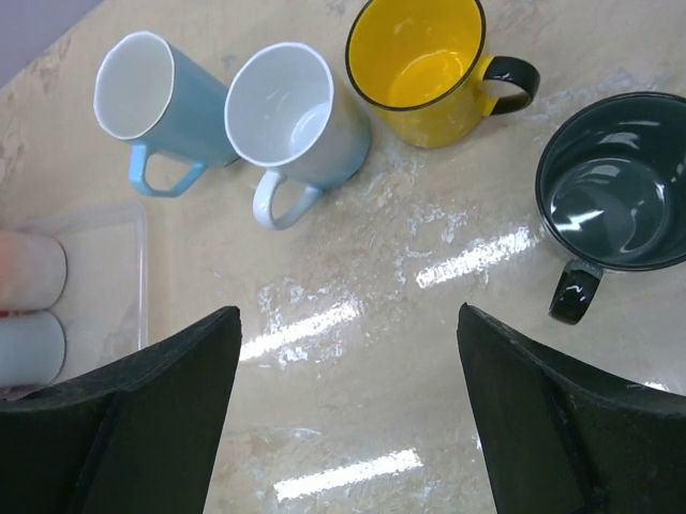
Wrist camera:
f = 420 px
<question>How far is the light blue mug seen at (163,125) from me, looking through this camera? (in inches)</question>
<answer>~11.8 in</answer>
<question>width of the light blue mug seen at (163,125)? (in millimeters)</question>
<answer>~94 mm</answer>
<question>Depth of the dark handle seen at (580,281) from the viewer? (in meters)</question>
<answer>~0.221 m</answer>
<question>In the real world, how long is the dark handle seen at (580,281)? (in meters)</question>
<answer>~0.033 m</answer>
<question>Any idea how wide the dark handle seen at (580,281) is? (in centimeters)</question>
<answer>~1.8 cm</answer>
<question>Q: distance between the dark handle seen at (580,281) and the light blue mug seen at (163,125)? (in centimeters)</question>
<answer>~28.9 cm</answer>
